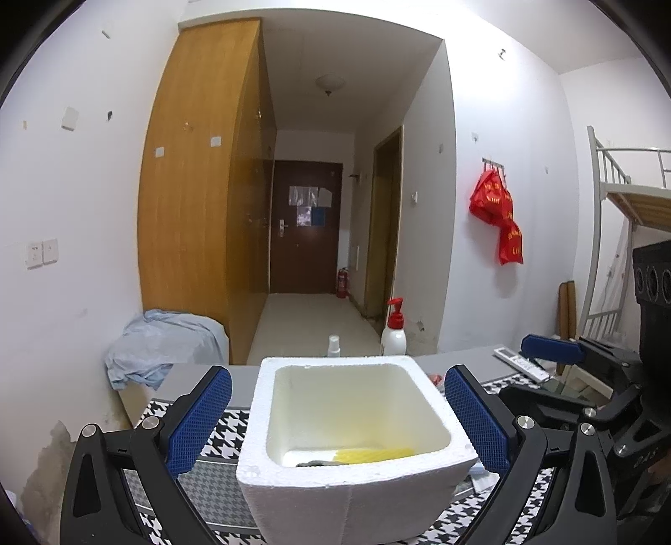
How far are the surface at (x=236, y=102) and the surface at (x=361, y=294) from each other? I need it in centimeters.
~255.3 cm

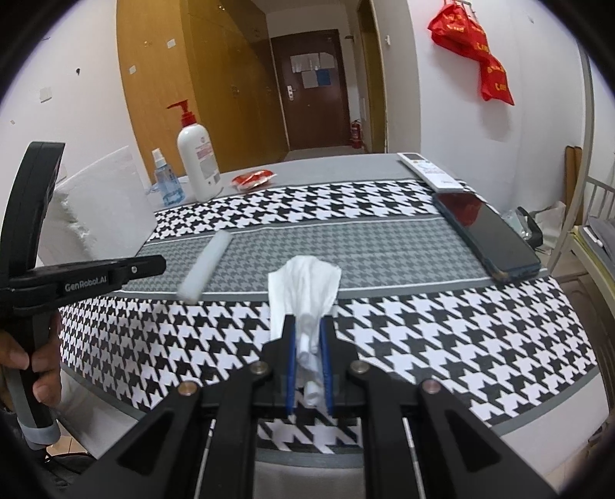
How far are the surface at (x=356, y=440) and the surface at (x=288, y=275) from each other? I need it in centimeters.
~12.8 cm

